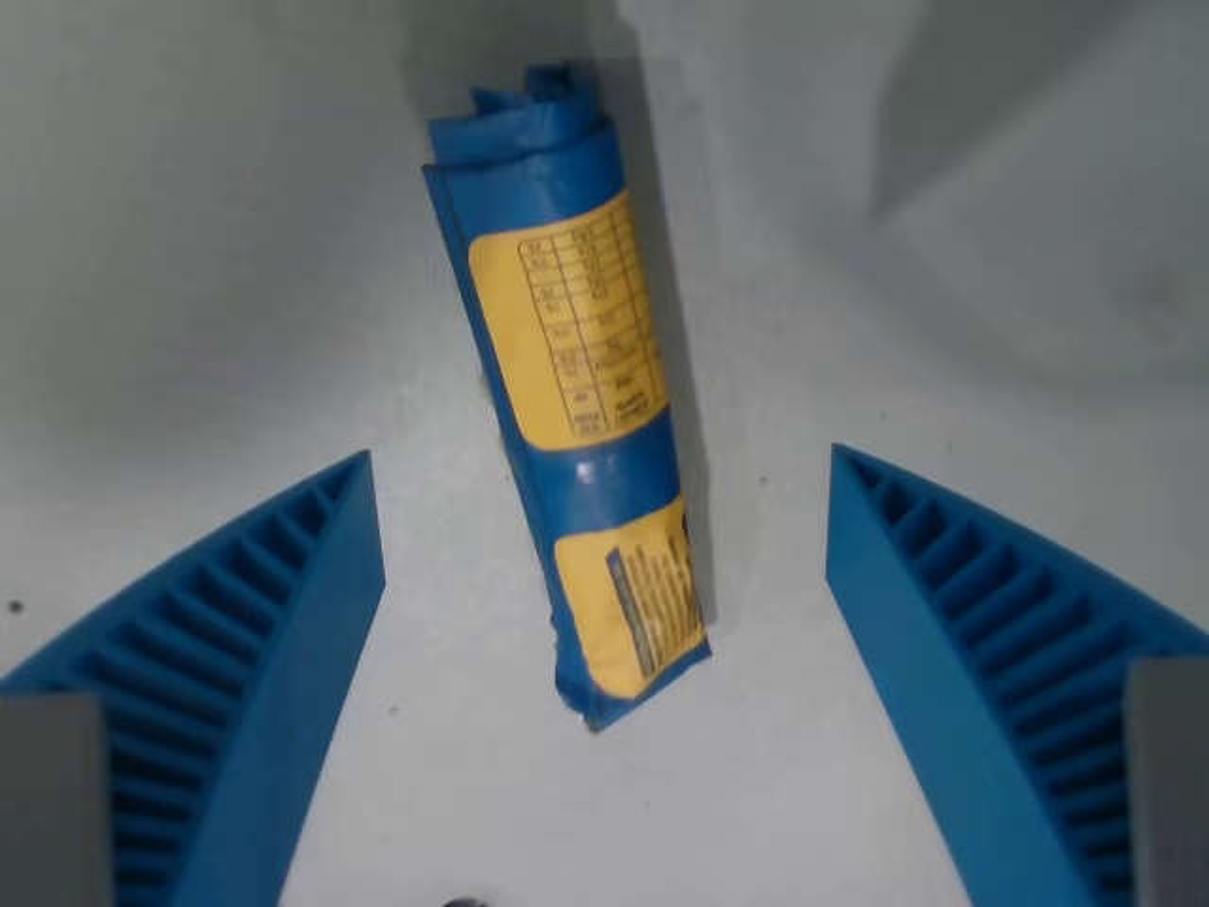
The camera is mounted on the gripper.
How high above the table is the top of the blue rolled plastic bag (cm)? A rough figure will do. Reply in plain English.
The top of the blue rolled plastic bag is 3cm above the table.

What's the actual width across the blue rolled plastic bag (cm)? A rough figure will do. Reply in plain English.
The width of the blue rolled plastic bag is 4cm.

